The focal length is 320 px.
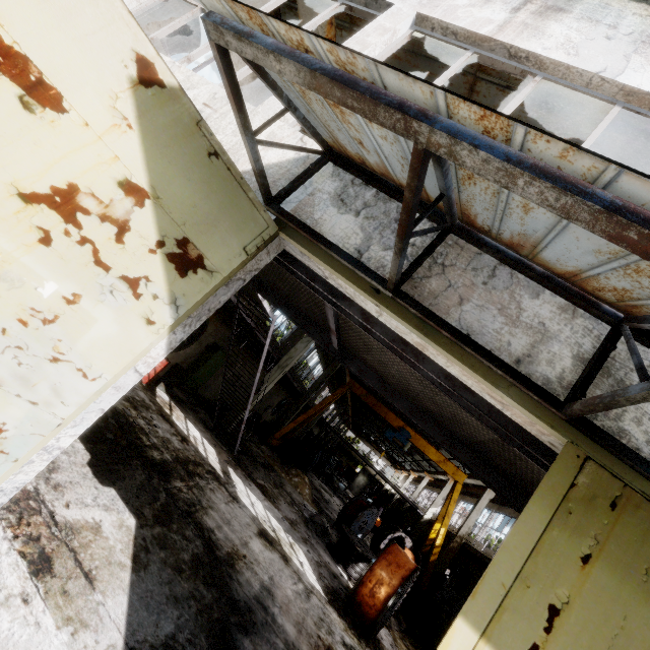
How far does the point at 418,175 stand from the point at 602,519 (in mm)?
2312

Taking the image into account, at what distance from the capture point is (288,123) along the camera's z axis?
388cm

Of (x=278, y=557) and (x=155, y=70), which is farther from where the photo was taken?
(x=278, y=557)

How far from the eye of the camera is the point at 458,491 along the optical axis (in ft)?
63.5

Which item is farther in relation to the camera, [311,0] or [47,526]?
[311,0]

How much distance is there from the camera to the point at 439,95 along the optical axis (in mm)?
1218

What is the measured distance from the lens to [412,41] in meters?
6.56

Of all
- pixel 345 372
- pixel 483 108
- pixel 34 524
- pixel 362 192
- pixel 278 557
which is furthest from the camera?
pixel 345 372

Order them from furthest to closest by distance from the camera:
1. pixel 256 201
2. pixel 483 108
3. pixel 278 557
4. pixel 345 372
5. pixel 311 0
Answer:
pixel 345 372, pixel 278 557, pixel 311 0, pixel 256 201, pixel 483 108

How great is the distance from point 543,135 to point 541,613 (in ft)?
7.97

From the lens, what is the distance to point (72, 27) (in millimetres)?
1957

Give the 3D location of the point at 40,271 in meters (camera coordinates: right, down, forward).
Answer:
(-1.90, -0.36, 2.17)

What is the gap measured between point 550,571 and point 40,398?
3529 mm

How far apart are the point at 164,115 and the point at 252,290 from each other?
17.1 feet

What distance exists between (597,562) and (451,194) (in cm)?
239

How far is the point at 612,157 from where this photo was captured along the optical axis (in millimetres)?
5762

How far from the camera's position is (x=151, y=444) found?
754 cm

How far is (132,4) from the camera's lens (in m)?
5.28

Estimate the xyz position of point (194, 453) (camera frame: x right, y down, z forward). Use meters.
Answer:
(-3.71, 3.65, 9.24)

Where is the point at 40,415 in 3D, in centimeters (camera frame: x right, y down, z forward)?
(-208, 66, 238)

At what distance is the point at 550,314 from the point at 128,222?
129 inches

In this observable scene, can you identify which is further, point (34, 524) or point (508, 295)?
point (34, 524)

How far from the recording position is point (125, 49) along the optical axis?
2113mm
